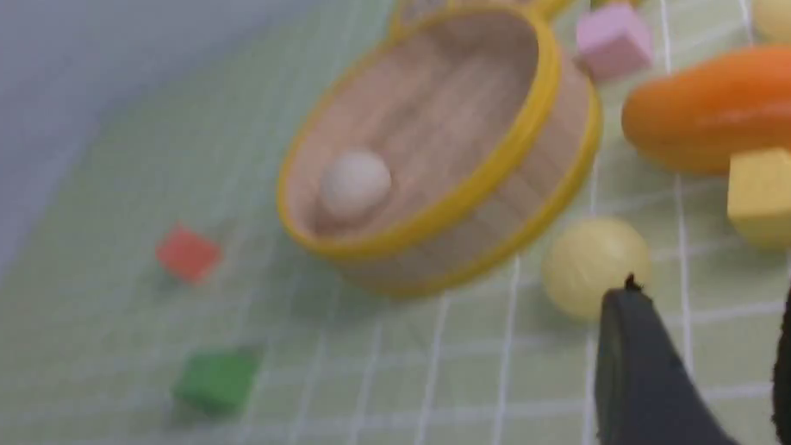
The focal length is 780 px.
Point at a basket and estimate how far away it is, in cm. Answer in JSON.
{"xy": [468, 101], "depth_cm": 56.3}
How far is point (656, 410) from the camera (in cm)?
8.5
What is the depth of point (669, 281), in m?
0.390
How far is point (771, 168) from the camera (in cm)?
34.7
